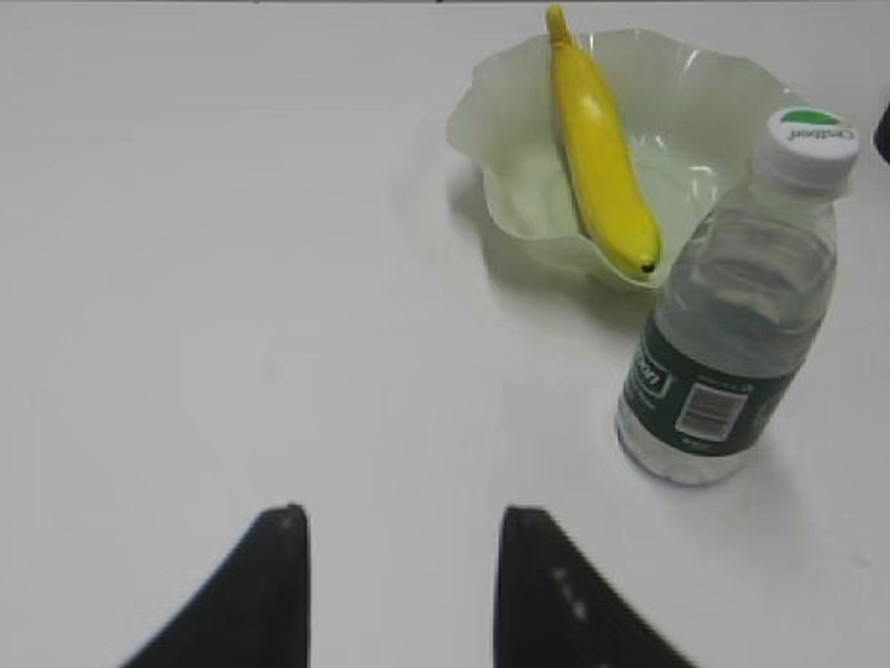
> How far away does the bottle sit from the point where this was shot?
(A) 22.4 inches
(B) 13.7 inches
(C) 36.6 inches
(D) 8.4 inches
(B) 13.7 inches
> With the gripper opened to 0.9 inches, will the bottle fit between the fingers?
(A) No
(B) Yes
(A) No
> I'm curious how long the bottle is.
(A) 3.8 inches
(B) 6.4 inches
(B) 6.4 inches
